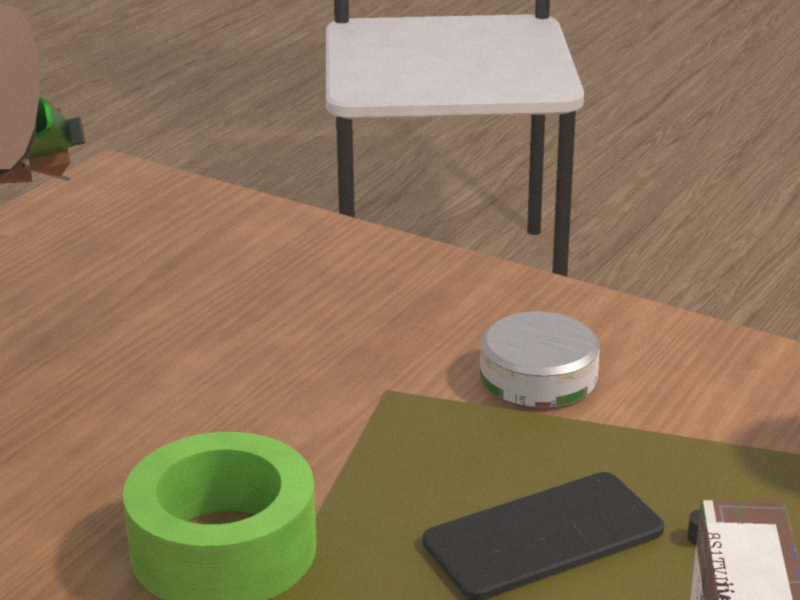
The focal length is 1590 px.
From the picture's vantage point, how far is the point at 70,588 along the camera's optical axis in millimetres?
957

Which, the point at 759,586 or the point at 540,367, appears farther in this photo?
the point at 540,367

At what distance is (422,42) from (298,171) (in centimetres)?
68.3

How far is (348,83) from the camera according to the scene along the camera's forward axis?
8.963 feet

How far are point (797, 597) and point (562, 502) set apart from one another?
14.16 inches

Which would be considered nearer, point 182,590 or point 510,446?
point 182,590

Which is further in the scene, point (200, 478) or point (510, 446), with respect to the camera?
point (510, 446)

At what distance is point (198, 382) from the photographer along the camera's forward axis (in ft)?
3.788

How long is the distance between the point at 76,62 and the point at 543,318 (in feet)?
10.257

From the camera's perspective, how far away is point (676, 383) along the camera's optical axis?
114.8 cm

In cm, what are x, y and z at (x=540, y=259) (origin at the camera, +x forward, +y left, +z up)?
(314.0, -27.8, 8.0)

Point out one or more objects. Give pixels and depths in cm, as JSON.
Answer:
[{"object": "can", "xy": [539, 360], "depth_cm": 111.1}]

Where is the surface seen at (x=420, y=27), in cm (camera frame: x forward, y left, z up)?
(296.7, -3.8, 50.9)

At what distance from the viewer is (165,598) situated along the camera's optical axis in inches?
37.13

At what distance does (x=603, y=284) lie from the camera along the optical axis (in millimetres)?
3051

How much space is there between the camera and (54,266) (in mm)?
1309

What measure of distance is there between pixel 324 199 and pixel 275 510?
2.463 meters

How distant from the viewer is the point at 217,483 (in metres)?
1.008
